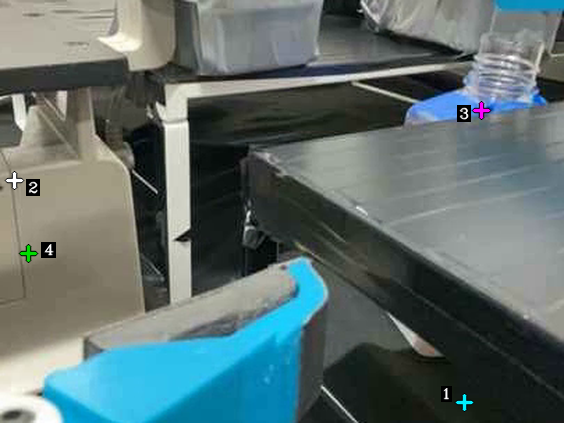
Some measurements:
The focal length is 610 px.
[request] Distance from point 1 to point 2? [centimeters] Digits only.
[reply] 26.3
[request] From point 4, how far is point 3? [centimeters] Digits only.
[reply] 25.0
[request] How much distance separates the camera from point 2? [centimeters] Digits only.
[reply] 29.2
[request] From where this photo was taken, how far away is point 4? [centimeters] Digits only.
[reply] 30.9
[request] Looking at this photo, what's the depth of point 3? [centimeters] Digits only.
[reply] 33.3
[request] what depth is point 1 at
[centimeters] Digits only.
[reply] 34.1
